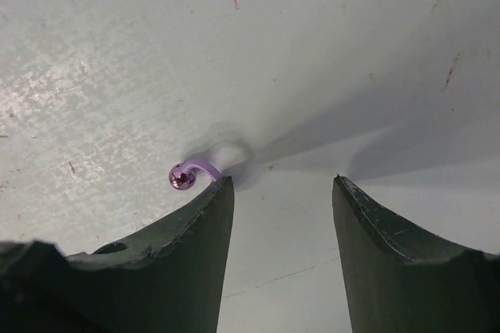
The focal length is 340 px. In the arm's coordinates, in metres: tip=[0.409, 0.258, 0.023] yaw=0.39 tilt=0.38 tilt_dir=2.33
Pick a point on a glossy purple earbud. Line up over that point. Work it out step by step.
Glossy purple earbud: at (183, 172)
Going straight down, the gripper lands at: (285, 170)
Gap right in the image ~ -0.050 m
Gap up in the image ~ -0.006 m
Image right, in the arm's axes = (cos(yaw), sin(yaw)) = (cos(0.39), sin(0.39)) = (0.925, 0.380)
Image up, in the arm's axes = (-sin(yaw), cos(yaw)) = (-0.380, 0.925)
Move = gap right * image right + gap up * image up = -0.050 * (0.925, 0.380) + (-0.006) * (-0.380, 0.925) = (-0.044, -0.025) m
New position = tip + move = (0.409, 0.258) + (-0.044, -0.025) = (0.365, 0.233) m
Distance to move = sqrt((-0.044)**2 + (-0.025)**2) = 0.051 m
Lined up before the move (within 0.02 m)? 0.051 >= 0.02, so no
